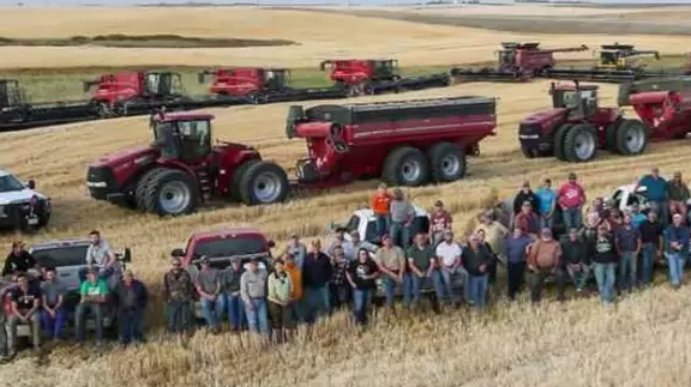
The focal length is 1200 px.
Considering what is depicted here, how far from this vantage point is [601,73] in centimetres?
4684

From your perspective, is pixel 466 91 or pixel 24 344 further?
pixel 466 91

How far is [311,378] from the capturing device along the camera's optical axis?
12.9 meters

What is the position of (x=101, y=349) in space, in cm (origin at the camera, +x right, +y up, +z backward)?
(-280, -178, -1397)

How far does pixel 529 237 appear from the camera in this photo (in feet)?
51.5

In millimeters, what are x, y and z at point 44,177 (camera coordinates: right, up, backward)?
(-6322, 335, -25527)

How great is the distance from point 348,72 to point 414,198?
819 inches

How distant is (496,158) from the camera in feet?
91.2

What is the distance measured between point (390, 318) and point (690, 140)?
58.2 feet

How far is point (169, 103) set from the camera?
3689cm

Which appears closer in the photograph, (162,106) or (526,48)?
(162,106)

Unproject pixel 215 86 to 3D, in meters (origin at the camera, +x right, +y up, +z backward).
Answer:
(-4.37, 3.59, -40.35)

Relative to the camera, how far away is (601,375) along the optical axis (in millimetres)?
12192

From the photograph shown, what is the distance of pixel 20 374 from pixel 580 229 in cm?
739

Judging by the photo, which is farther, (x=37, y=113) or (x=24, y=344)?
(x=37, y=113)

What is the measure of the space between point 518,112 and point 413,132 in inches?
543

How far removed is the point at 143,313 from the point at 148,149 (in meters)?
7.65

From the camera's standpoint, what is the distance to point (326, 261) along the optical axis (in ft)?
48.2

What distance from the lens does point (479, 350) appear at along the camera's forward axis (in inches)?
527

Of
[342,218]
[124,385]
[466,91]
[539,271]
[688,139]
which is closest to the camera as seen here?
[124,385]

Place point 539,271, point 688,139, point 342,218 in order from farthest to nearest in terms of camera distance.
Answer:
point 688,139, point 342,218, point 539,271

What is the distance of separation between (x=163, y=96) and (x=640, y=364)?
26.7 metres

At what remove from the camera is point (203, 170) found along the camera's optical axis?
71.7ft
